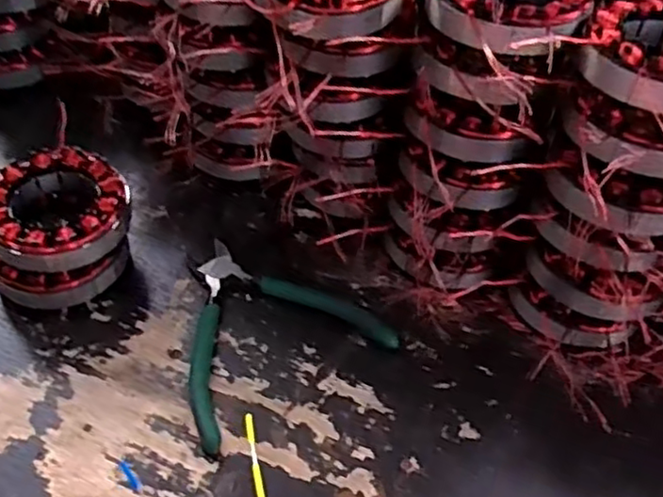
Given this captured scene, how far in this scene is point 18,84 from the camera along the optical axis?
1.873ft

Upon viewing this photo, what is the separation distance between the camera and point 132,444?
1.227ft

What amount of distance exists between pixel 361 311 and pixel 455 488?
0.126 m

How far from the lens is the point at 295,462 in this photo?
0.375 meters

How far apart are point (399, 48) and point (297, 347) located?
194 millimetres

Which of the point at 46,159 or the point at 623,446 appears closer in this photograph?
the point at 623,446

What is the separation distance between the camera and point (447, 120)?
0.391 m

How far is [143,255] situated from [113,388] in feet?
0.348

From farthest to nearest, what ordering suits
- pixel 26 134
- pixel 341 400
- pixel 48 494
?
pixel 26 134 → pixel 341 400 → pixel 48 494

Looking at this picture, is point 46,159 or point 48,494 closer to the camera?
point 48,494

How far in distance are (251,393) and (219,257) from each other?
10.6cm

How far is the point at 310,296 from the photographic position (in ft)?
1.483

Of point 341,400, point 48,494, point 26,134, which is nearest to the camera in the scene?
point 48,494

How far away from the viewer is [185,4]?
0.404 meters

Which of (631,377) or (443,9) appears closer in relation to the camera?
(443,9)

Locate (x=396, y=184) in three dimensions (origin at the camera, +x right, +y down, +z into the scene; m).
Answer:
(0.042, -0.043, 0.445)

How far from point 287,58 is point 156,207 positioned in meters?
0.172

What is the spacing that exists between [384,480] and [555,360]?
125 mm

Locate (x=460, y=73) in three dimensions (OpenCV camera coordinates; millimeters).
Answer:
(71, -96, 372)

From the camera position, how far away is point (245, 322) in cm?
43.8

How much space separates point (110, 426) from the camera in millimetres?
380

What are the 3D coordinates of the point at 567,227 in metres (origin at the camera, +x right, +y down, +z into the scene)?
(0.134, -0.012, 0.384)

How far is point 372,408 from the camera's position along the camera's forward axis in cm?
40.2
